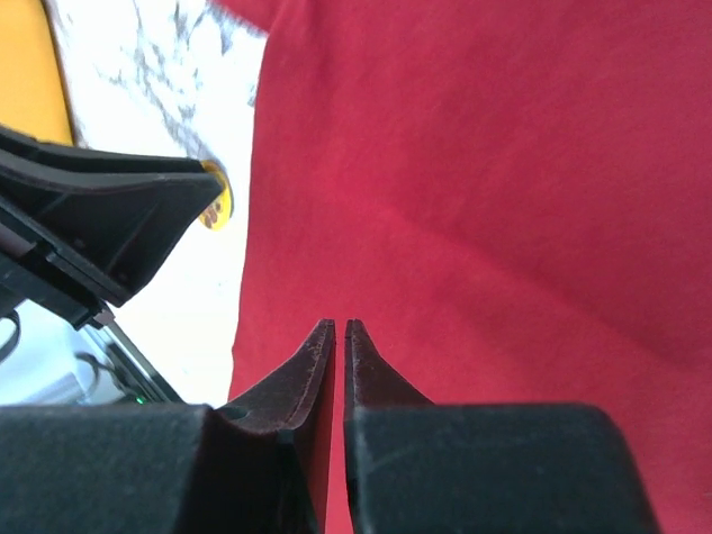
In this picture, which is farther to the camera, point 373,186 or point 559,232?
point 373,186

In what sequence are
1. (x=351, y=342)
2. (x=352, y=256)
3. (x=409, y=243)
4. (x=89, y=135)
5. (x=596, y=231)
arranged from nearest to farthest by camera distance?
(x=351, y=342) < (x=596, y=231) < (x=409, y=243) < (x=352, y=256) < (x=89, y=135)

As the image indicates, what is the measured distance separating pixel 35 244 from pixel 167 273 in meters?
0.188

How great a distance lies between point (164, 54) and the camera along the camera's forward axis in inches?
10.27

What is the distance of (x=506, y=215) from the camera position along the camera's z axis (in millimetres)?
157

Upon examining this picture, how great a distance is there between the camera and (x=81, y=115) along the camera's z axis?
14.54 inches

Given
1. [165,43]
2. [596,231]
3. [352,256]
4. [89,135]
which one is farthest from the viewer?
[89,135]

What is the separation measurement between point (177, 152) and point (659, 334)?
281 millimetres

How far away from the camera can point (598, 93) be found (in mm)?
126

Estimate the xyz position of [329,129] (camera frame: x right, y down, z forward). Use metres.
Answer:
(-0.012, -0.061, 0.196)

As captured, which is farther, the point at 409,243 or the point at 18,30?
the point at 18,30

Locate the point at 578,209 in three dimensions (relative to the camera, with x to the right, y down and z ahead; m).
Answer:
(0.072, -0.018, 0.141)

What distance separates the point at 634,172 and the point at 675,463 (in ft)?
0.333

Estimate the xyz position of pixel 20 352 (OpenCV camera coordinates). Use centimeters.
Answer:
(-53.2, 13.6, 69.5)

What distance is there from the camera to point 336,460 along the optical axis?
0.154 ft

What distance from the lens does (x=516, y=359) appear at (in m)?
0.175

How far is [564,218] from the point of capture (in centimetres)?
14.5

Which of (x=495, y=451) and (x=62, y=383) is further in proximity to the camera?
(x=62, y=383)

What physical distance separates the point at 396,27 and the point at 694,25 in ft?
0.295

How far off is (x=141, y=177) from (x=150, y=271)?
0.163 feet

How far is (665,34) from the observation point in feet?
0.369

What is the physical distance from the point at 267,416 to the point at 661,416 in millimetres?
142

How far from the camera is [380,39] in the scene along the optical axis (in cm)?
16.5
